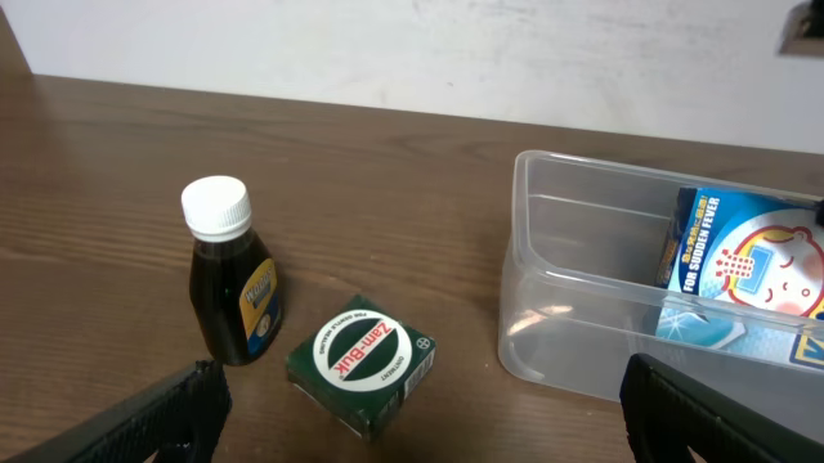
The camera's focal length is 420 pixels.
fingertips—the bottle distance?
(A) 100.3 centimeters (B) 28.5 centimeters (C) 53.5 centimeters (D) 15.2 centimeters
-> (D)
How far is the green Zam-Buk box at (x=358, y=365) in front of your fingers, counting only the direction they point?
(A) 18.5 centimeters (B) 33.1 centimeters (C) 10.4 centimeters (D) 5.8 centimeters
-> (C)
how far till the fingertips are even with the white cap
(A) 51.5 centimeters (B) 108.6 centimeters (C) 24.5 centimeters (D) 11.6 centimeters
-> (D)
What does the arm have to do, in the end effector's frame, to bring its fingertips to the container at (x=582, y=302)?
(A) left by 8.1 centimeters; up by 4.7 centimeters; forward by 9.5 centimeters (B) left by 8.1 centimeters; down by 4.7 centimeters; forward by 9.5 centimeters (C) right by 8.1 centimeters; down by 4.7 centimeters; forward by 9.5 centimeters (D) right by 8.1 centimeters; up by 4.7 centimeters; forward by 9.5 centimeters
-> (C)
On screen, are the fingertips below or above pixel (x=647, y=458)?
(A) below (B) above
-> (B)
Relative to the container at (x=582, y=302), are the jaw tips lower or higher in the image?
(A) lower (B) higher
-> (A)
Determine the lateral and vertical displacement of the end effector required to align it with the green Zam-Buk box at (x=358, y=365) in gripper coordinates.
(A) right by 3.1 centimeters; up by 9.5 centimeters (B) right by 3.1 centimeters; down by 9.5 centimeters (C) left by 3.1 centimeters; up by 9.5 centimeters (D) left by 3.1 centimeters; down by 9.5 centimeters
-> (D)
